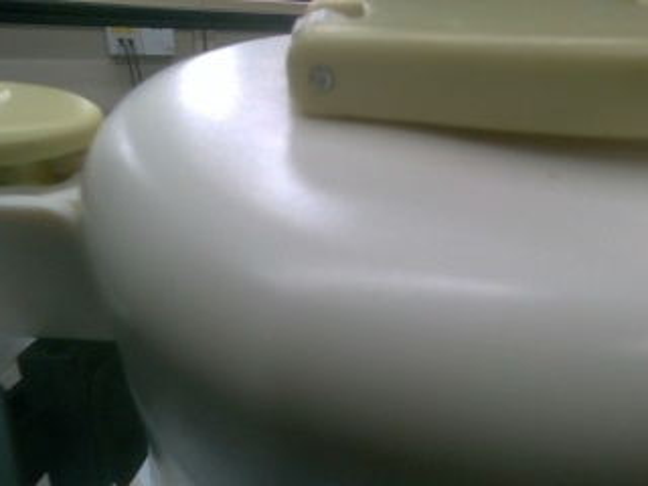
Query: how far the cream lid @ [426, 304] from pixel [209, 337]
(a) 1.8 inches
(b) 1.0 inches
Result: b
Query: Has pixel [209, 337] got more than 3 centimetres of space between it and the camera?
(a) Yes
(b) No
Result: a
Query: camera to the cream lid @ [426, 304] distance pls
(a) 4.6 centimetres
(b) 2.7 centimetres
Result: a
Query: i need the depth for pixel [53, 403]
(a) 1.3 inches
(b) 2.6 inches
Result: b
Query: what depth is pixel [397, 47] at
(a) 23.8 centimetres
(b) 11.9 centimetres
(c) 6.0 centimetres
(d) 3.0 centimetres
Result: c
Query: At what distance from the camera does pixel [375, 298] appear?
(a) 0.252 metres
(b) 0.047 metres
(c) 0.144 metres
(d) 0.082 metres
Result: b
